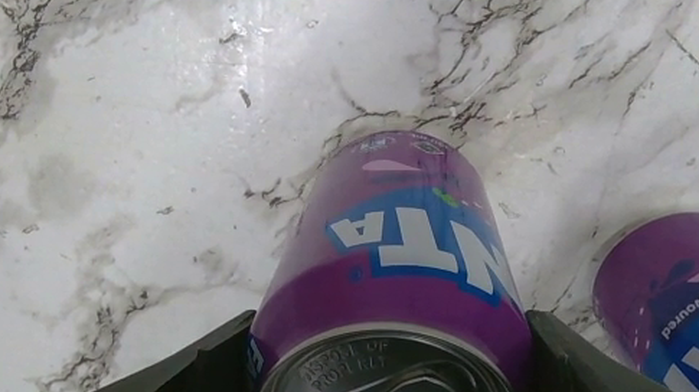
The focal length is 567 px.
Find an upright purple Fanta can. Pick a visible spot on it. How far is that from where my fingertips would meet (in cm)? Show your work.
Where the fingertips would meet: at (395, 323), depth ≈ 14.9 cm
Upright purple Fanta can: at (389, 333), depth ≈ 10.2 cm
Forward = object depth - fingertip depth = 10.2 - 14.9 = -4.7 cm
Right of the fingertips ≈ 0.1 cm
Down from the fingertips ≈ -0.4 cm
Total distance = √(forward² + right² + down²) = √((-4.7)² + 0.1² + (-0.4)²) = 4.7 cm
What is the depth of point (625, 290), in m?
0.20
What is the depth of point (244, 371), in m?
0.12
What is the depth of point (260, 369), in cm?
11.1
